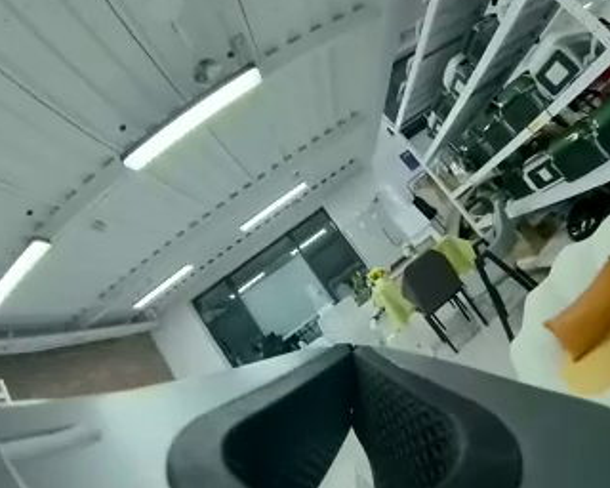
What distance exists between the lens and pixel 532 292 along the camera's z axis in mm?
1027

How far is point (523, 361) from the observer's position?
0.933m

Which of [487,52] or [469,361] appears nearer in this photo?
[487,52]

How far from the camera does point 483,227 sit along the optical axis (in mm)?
2191

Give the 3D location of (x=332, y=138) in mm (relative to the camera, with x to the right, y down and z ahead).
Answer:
(379, -1536, 3990)

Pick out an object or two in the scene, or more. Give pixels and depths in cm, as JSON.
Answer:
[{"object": "pillow", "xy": [595, 305], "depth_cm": 68.0}]

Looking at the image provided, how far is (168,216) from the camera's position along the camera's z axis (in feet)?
11.561

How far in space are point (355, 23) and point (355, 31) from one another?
71mm

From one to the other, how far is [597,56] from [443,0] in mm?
864

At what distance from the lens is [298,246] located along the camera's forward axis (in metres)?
5.514

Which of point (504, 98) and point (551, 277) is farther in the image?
point (504, 98)

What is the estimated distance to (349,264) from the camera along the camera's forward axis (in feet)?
17.506

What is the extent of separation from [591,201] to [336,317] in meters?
2.323

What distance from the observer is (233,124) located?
2749 millimetres

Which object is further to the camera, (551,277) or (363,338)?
(363,338)

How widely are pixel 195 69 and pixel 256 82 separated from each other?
508mm

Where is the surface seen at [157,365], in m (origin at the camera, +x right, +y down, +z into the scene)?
(-2.957, 2.433, 5.493)

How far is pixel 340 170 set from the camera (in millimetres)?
5230
